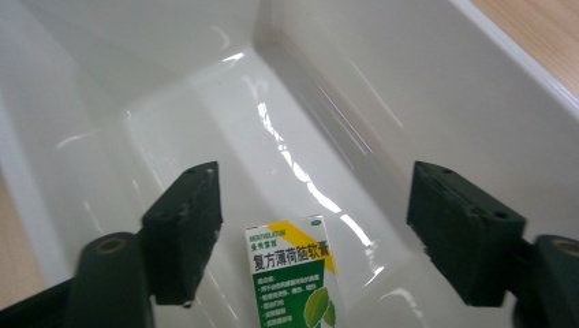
Operator: Roughly how far is the point at (126, 43) from the point at (260, 58) in the actual scene in cm? Use a full sentence.
Robot: The point at (126, 43) and the point at (260, 58) are 10.4 centimetres apart.
Operator: Roughly how far is the point at (376, 152) from the point at (549, 260) in the actual scene in cm? Use a full sentence.
Robot: The point at (376, 152) and the point at (549, 260) are 17.6 centimetres apart.
Operator: Roughly how far is the point at (445, 193) from the point at (470, 250) in the actual scene in cm? Use a full sentence.
Robot: The point at (445, 193) and the point at (470, 250) are 1.7 centimetres apart.
Operator: For this image, determine the depth of the point at (171, 241). Use cm. Use a full sentence.
Robot: The camera sees the point at (171, 241) at a depth of 6.8 centimetres.
